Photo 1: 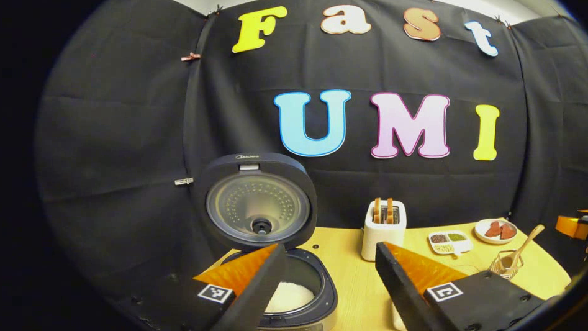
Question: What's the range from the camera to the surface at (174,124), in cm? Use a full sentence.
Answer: The distance between the camera and the surface at (174,124) comes out to 84.5 cm.

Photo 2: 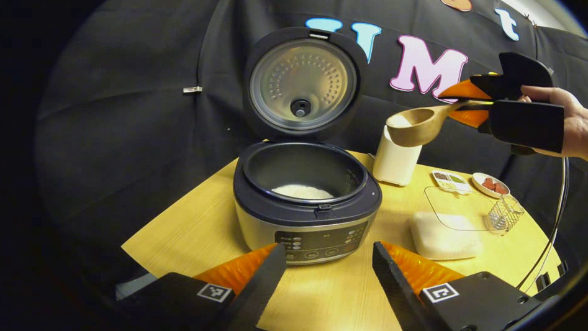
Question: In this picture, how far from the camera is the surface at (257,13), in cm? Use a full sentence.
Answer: The distance between the camera and the surface at (257,13) comes out to 66.2 cm.

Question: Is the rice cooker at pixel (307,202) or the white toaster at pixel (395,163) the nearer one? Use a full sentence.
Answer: In this photo, of the rice cooker at pixel (307,202) and the white toaster at pixel (395,163), the one closer to the camera is the rice cooker.

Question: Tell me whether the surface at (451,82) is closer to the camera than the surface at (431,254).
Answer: No.

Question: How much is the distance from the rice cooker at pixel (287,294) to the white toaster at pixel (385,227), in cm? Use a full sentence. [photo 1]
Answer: As the crow flies, the rice cooker at pixel (287,294) to the white toaster at pixel (385,227) is 32.7 cm.

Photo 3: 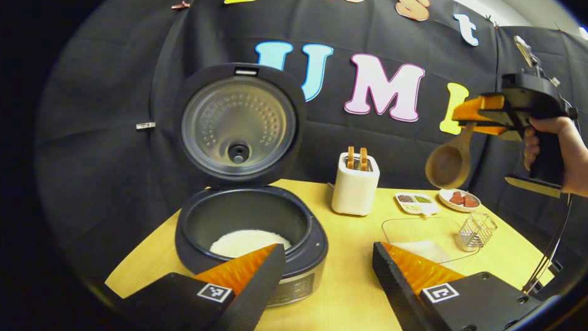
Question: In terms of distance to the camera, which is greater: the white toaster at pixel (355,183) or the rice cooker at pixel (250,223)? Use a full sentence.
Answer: Comparing how far the white toaster at pixel (355,183) and the rice cooker at pixel (250,223) are from the camera, the farther is the white toaster.

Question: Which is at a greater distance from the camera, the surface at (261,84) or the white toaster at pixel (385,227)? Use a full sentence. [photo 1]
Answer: Of the pair the surface at (261,84) and the white toaster at pixel (385,227), the one farther out is the surface at (261,84).

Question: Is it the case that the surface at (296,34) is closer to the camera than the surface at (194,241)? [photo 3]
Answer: No.

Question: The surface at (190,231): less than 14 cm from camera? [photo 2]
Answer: No.

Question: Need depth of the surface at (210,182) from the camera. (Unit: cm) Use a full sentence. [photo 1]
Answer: The camera sees the surface at (210,182) at a depth of 33.3 cm.

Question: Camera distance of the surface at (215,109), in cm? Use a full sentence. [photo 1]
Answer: The surface at (215,109) is at a depth of 88.9 cm.

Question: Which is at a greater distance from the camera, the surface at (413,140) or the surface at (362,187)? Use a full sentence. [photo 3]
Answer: Of the surface at (413,140) and the surface at (362,187), the camera is farther from the surface at (413,140).

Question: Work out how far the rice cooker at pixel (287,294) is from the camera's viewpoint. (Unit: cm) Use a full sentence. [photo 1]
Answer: Relative to the camera, the rice cooker at pixel (287,294) sits at a depth of 37.3 cm.

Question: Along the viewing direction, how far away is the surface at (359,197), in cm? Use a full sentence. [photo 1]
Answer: Measured from the camera, the surface at (359,197) is 75.9 cm away.

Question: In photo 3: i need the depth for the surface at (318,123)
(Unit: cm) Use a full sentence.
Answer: By my estimate, the surface at (318,123) is 76.5 cm from the camera.

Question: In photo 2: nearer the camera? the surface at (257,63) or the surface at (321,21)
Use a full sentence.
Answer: Comparing the surface at (257,63) and the surface at (321,21), the smaller distance from the camera belongs to the surface at (257,63).

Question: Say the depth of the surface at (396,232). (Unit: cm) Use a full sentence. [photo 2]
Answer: The photo places the surface at (396,232) at a depth of 37.8 cm.

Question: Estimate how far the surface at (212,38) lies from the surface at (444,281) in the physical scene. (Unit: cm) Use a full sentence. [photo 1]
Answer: The vector from the surface at (444,281) to the surface at (212,38) has a length of 137.2 cm.

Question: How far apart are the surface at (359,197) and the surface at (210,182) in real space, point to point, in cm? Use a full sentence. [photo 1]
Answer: The 3D distance between the surface at (359,197) and the surface at (210,182) comes to 60.4 cm.

